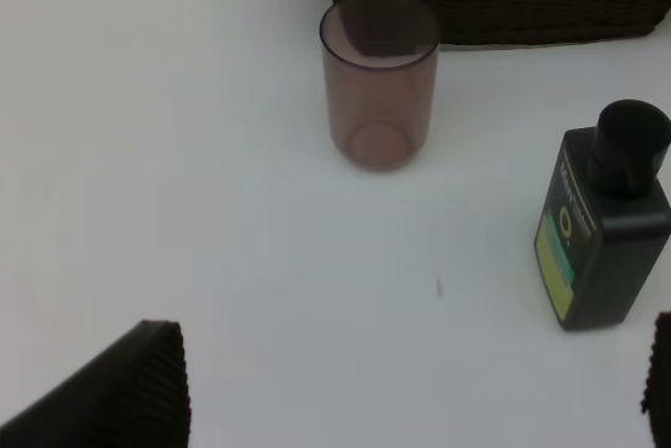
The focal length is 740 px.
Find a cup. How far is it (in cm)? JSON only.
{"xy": [377, 82], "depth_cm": 40.4}
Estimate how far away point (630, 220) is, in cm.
32.9
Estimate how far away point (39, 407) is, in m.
0.09
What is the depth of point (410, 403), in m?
0.38
